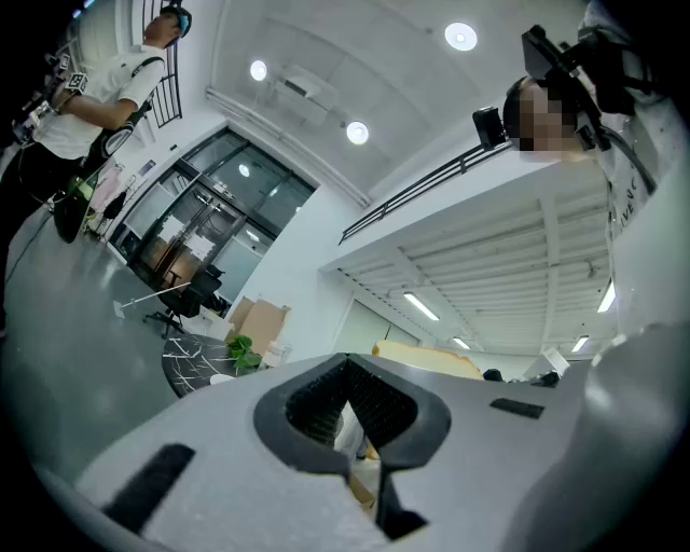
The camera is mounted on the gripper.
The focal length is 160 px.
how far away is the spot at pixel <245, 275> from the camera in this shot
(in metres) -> Roughly 3.260 metres.
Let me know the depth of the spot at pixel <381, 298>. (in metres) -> Maybe 4.566 metres.
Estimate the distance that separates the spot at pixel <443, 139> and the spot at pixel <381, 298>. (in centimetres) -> About 418.5 centimetres.
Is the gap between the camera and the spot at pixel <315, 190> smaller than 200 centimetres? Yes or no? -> no
